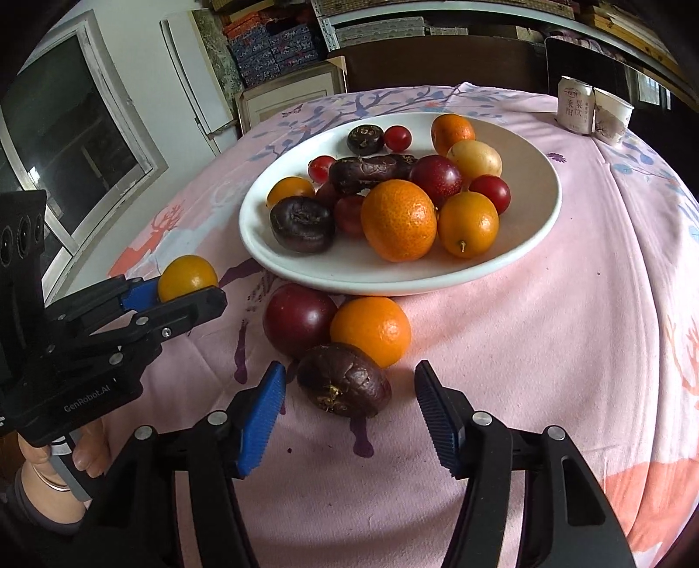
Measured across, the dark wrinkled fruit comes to 4 cm.
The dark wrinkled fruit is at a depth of 10 cm.
